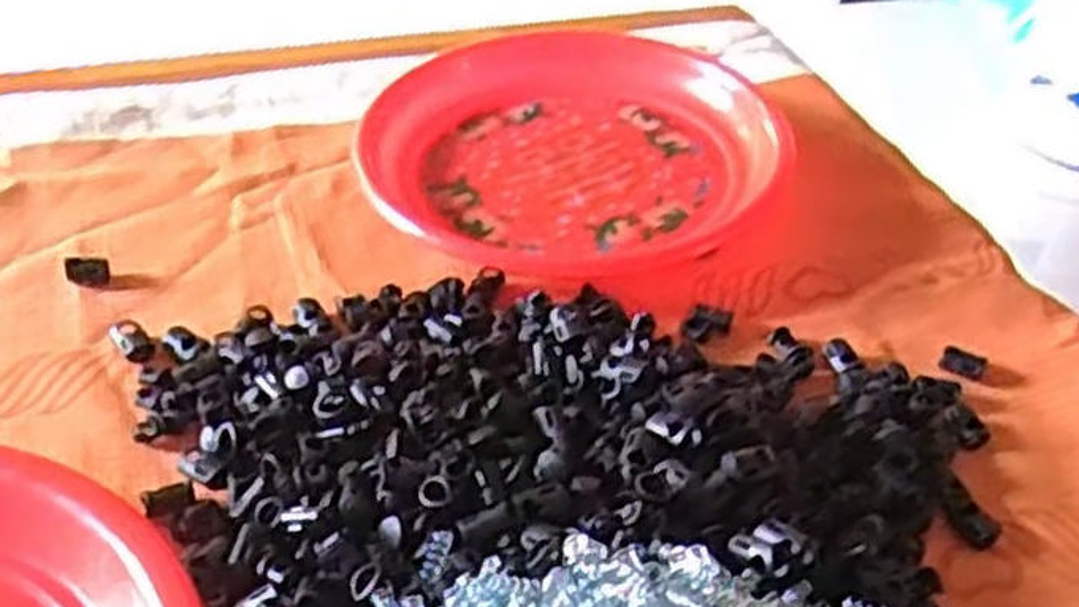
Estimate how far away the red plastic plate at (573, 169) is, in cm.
60.0
